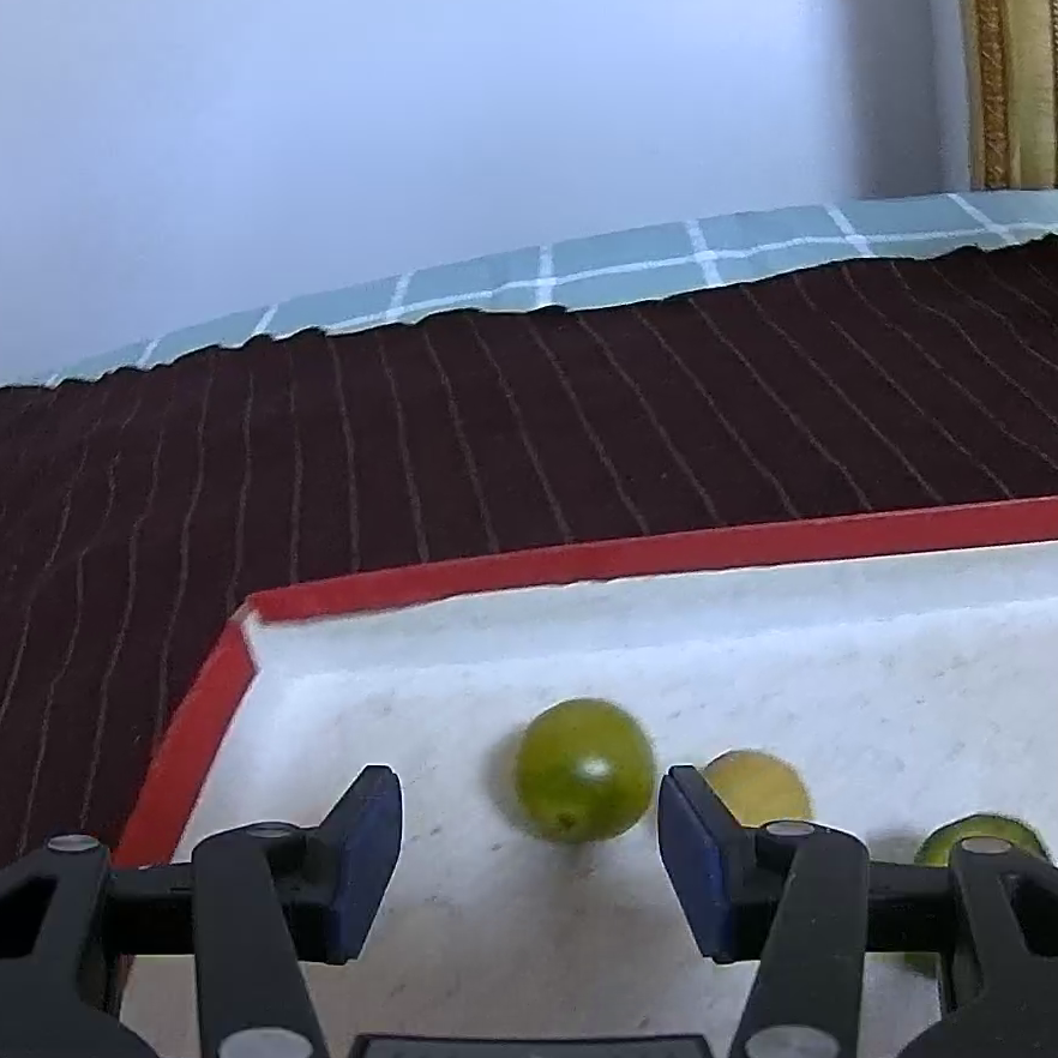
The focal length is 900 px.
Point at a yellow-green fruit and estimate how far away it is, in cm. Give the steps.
Pixel: (583, 767)
Edge pixels: (584, 698), (584, 841)
Span in the image = 841 - 698 = 143 px
Physical span ≈ 3.3 cm
Distance from the camera = focal length · physical span / span in the image = 900 · 3.3 / 143 = 20.8 cm
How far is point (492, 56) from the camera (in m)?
0.657
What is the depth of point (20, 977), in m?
0.064
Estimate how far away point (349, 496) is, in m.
0.350
